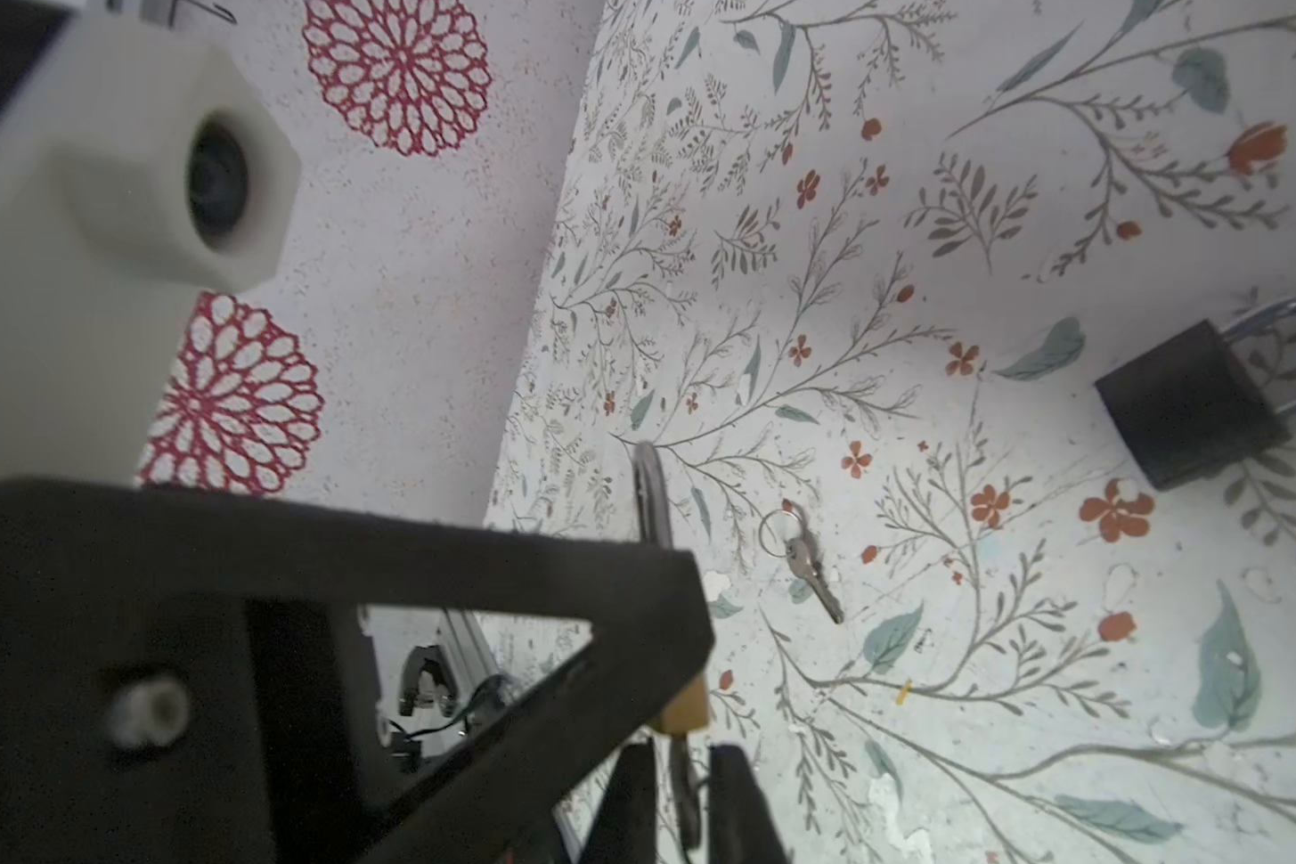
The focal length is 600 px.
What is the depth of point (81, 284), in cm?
9.2
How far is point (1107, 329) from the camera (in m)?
0.176
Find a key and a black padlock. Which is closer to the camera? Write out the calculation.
Key: at (804, 566), depth ≈ 25.5 cm
Black padlock: at (1190, 410), depth ≈ 14.7 cm
Compare the depths: 14.7 < 25.5
Closer: black padlock
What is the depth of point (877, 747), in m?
0.214
